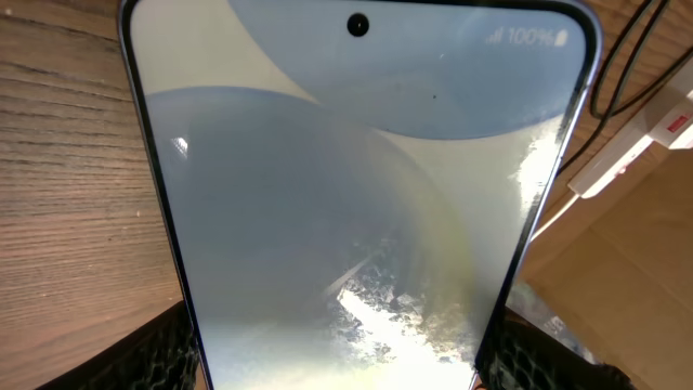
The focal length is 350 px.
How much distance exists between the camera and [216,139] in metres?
0.065

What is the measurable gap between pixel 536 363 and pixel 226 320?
0.069 m

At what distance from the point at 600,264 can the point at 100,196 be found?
0.933 m

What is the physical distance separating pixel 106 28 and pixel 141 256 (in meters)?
0.114

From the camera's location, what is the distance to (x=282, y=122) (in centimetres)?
6.3

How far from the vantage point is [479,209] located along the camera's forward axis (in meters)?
0.071

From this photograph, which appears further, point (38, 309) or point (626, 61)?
point (626, 61)

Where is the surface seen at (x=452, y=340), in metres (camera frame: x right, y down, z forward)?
(0.026, 0.037, 0.088)

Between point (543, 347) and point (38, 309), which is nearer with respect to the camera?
point (543, 347)

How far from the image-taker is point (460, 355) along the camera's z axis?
0.091 metres

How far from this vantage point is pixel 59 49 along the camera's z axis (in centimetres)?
10.4

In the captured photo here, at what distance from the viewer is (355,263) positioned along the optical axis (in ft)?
0.255

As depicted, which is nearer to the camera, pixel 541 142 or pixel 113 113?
pixel 541 142

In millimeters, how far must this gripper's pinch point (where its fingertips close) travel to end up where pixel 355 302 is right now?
15

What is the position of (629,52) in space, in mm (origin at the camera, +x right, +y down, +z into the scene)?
(231, -117, 286)

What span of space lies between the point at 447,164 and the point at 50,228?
0.161 meters

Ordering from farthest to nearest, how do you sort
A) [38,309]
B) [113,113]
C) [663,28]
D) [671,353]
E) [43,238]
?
1. [671,353]
2. [663,28]
3. [38,309]
4. [43,238]
5. [113,113]

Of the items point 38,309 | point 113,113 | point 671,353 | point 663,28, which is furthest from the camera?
point 671,353

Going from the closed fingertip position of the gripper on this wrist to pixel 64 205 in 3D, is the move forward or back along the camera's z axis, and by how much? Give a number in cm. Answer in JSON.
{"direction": "forward", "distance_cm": 4.4}

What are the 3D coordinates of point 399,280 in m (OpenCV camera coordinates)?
(0.012, 0.019, 0.080)

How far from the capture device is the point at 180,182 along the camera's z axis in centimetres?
6.8

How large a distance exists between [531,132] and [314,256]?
0.049 metres

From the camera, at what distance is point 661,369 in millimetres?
711

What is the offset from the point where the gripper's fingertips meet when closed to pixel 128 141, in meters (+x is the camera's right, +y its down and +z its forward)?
(-0.083, -0.054, 0.038)

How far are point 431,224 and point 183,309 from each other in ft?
0.204

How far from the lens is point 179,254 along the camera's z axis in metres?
0.077

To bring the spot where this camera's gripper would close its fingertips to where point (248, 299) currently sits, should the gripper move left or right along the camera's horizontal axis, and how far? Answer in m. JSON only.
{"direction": "left", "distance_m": 0.022}
